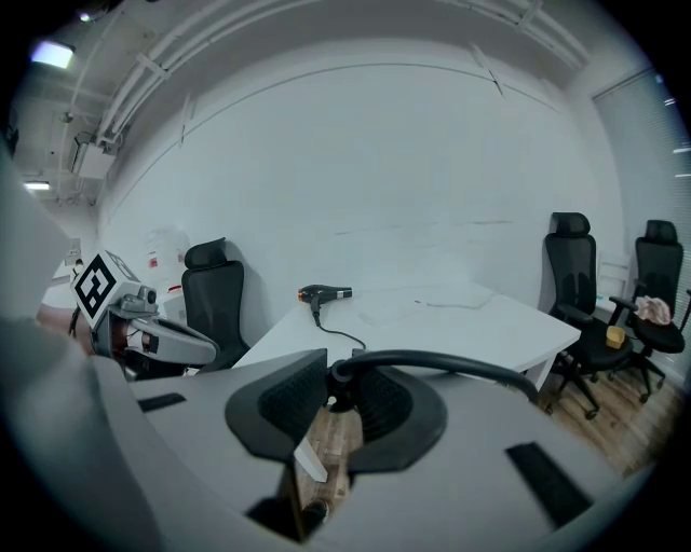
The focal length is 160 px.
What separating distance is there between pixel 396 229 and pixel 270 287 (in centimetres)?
75.8

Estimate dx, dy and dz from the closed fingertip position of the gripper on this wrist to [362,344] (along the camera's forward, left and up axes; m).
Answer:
(0.291, -0.053, -0.132)

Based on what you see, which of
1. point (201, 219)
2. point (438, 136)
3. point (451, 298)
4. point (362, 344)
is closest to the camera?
point (362, 344)

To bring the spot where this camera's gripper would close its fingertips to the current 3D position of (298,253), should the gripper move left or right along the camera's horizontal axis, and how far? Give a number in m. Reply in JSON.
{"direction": "left", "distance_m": 0.235}

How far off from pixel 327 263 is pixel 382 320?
443mm

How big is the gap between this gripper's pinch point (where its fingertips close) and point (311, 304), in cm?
53.6

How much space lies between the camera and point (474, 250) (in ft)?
2.38

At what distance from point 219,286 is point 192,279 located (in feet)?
0.81

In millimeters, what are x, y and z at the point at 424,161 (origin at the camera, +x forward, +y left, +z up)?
(682, -407, 564)

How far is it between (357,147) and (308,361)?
934 mm

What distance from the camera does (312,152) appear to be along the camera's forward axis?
2.422 ft

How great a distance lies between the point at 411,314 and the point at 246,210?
990 millimetres

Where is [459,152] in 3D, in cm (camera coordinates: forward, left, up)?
(64.4, -61.3, 64.0)

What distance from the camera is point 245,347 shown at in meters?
0.76

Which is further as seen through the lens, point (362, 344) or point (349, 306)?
point (349, 306)

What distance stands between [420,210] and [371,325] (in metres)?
0.60

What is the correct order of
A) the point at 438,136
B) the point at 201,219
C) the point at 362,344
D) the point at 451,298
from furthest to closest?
the point at 201,219 → the point at 438,136 → the point at 451,298 → the point at 362,344

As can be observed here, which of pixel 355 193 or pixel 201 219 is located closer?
pixel 355 193

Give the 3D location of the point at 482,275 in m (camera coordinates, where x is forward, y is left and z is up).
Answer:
(0.739, -0.755, -0.017)

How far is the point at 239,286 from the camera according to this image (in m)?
0.80

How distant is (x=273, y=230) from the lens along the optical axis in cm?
83.5

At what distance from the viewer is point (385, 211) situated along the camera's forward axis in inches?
29.63

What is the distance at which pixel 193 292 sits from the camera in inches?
31.46

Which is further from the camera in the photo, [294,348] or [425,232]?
[425,232]

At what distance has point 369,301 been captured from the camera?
27.10 inches

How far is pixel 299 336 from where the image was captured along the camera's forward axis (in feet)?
1.53

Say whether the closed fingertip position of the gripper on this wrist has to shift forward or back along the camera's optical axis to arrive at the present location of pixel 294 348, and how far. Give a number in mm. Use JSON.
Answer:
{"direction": "forward", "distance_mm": 302}
